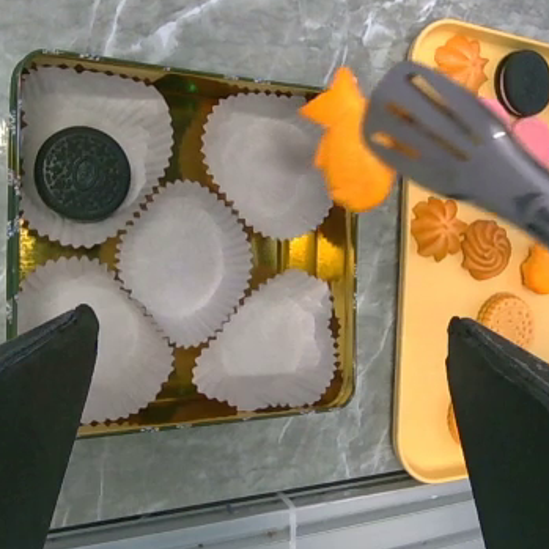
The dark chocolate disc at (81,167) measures 4 centimeters across.
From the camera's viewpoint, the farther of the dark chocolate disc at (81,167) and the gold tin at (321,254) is the gold tin.
